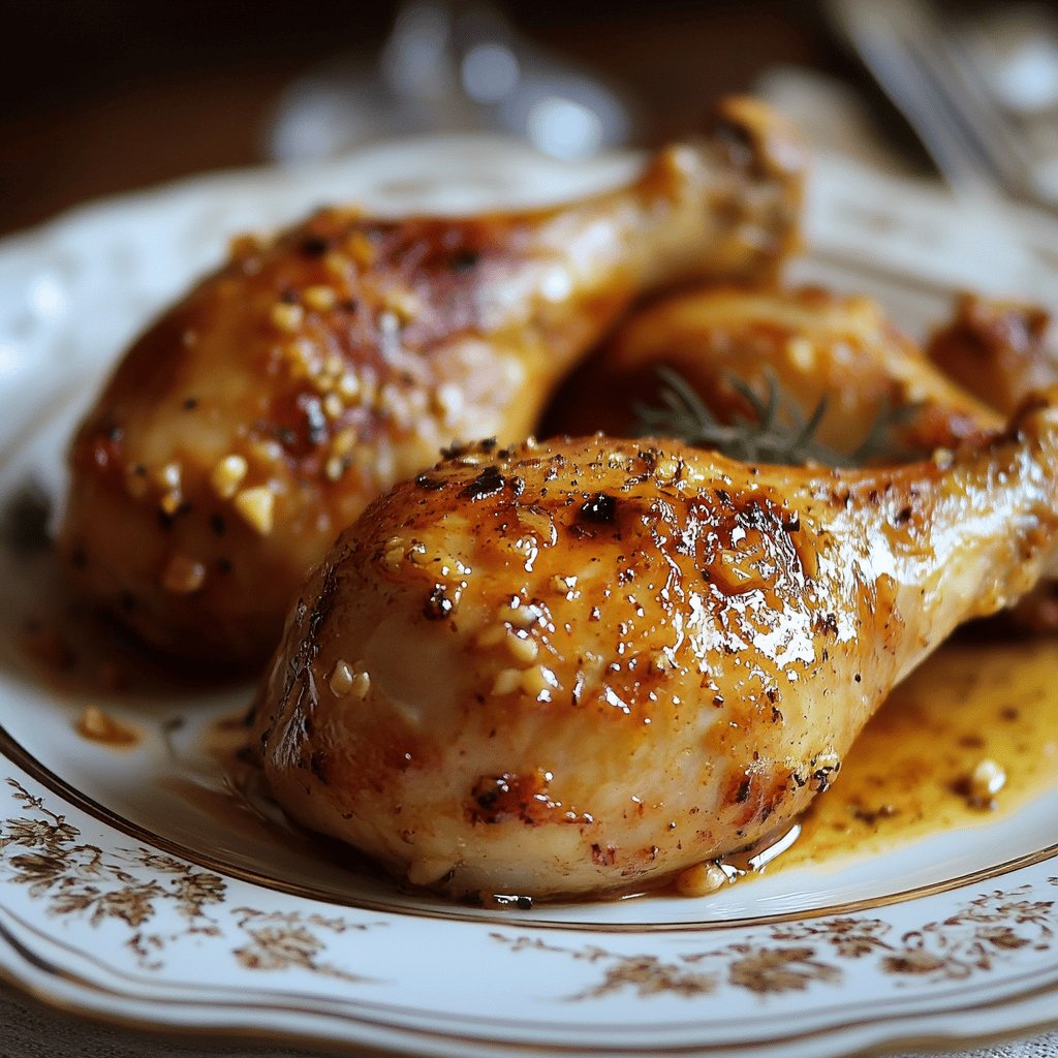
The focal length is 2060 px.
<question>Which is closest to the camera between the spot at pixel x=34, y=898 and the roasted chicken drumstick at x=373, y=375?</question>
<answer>The spot at pixel x=34, y=898</answer>
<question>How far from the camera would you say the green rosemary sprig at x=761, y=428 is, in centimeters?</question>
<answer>29.6 centimeters</answer>
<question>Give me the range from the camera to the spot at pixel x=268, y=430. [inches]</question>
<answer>11.5 inches</answer>
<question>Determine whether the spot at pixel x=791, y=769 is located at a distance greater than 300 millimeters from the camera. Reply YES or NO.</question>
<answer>NO</answer>
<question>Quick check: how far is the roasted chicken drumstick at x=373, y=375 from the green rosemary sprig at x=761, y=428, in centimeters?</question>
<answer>5.7 centimeters</answer>
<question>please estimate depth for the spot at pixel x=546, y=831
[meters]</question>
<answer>0.243 meters</answer>
